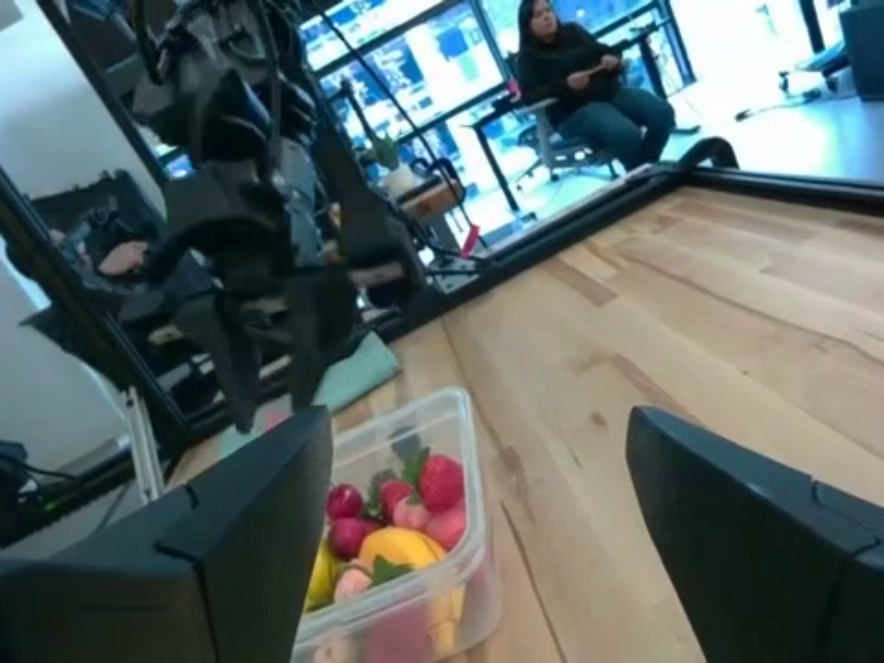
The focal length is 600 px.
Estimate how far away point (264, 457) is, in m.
0.082
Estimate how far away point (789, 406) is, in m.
0.338
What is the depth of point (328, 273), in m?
0.337
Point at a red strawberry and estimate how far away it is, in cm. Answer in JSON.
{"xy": [439, 485], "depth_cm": 36.0}
